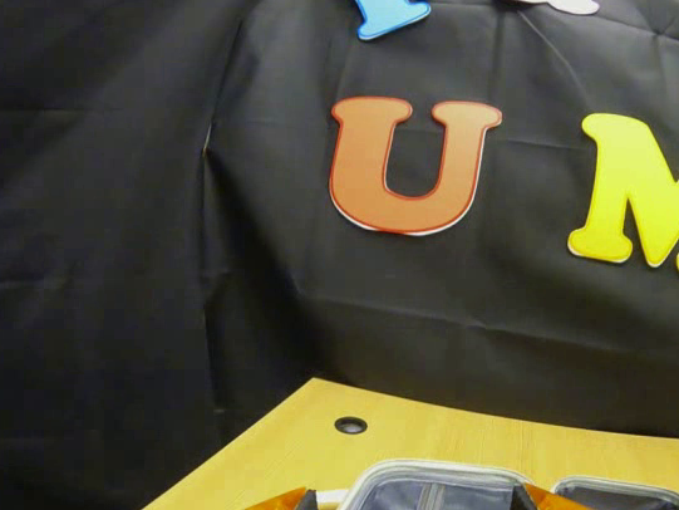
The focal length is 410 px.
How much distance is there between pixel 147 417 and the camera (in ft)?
2.36

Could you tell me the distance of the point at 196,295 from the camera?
809 mm

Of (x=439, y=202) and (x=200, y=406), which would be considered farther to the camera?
(x=200, y=406)

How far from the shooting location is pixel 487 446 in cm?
53.3

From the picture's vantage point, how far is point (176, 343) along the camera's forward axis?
776mm

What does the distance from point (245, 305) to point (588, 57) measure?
86.9 centimetres

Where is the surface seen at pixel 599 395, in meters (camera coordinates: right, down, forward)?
(0.462, 0.274, 0.568)

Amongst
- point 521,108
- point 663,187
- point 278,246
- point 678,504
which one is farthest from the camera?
point 278,246

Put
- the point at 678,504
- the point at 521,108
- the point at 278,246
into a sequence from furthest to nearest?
the point at 278,246
the point at 521,108
the point at 678,504

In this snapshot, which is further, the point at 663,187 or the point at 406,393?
the point at 406,393

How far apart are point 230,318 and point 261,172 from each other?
346 mm

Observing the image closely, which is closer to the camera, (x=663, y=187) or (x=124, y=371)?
(x=663, y=187)

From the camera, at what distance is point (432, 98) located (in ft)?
2.23

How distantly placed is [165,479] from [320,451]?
1.697 ft

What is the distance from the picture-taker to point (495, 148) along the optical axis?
64.2cm

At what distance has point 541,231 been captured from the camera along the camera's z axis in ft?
2.00

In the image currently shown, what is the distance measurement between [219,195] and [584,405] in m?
0.85

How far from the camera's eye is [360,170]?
73.4 centimetres

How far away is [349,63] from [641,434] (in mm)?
1017

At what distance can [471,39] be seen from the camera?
2.111 feet

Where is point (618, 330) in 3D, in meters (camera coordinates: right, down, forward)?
(0.471, 0.131, 0.552)

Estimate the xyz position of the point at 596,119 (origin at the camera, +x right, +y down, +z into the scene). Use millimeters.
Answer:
(416, -290, 557)

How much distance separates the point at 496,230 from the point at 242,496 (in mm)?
593
